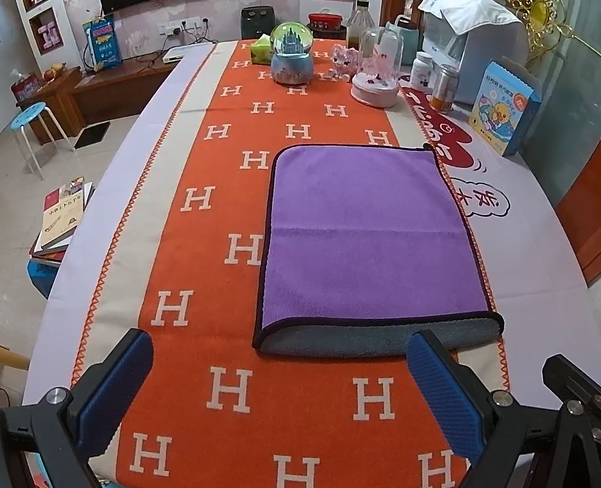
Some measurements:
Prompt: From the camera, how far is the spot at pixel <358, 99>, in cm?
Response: 60.8 centimetres.

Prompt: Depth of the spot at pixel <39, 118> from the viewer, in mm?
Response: 1505 millimetres.

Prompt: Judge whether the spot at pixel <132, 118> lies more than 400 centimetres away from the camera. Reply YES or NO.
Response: NO.

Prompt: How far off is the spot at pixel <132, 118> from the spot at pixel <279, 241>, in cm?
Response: 218.6 centimetres.

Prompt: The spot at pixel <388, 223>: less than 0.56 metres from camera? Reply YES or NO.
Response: YES.

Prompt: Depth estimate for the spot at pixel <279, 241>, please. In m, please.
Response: 0.385 metres.

